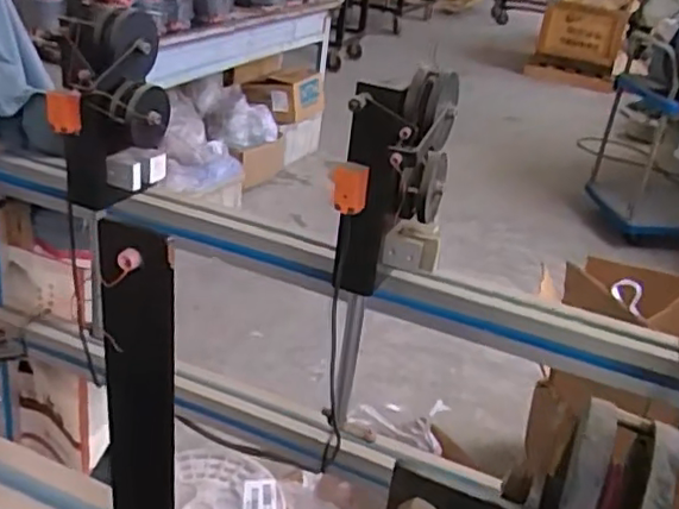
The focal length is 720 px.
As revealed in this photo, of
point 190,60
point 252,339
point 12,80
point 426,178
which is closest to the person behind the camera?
point 426,178

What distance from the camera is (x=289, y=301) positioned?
7.693ft

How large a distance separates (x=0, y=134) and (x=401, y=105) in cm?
52.0

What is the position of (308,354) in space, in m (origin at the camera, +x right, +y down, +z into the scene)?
(-0.097, 0.317, 2.266)

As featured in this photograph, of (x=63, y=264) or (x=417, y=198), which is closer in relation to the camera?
(x=417, y=198)

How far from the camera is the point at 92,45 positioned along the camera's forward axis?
1.949 ft

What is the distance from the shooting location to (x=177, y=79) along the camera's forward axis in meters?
2.650

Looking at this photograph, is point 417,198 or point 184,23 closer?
point 417,198

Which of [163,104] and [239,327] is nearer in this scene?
[163,104]

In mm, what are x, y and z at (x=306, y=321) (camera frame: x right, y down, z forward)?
(-106, 215, 2302)

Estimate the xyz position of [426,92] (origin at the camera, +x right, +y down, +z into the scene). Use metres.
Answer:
(0.062, -0.116, 0.514)

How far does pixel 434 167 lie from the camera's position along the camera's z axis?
1.829 ft

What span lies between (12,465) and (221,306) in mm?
1997

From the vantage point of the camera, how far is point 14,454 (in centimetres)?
39.2

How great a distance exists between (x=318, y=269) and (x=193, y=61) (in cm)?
220.5

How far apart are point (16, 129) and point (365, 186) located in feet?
1.610

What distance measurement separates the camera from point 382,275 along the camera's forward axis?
617 millimetres

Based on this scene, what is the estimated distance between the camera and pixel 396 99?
20.56 inches

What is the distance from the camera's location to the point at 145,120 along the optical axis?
0.658 m

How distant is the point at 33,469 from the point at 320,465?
1.311 ft

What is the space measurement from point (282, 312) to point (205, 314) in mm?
253

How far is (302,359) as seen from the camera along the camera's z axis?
2.270 meters

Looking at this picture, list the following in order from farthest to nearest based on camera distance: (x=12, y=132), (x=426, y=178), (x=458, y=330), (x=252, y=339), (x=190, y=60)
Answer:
(x=190, y=60) → (x=252, y=339) → (x=12, y=132) → (x=458, y=330) → (x=426, y=178)
